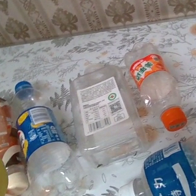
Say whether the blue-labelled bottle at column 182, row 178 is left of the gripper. No.
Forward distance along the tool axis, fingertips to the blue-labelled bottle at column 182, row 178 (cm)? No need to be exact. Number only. 9
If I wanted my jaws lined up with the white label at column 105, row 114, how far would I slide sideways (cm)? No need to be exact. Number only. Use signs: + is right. -2
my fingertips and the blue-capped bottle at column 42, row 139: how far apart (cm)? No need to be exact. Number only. 24
